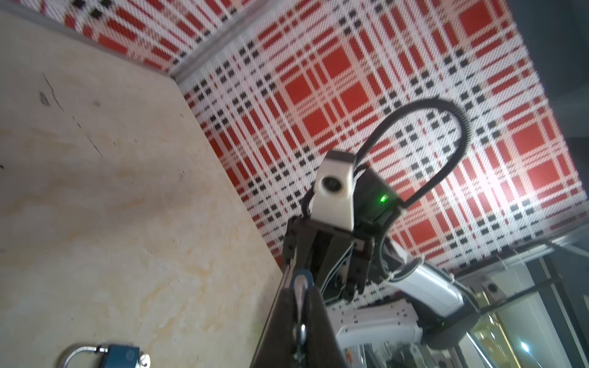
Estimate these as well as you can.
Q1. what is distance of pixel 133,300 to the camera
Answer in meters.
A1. 0.295 meters.

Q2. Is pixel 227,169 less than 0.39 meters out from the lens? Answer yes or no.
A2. No.

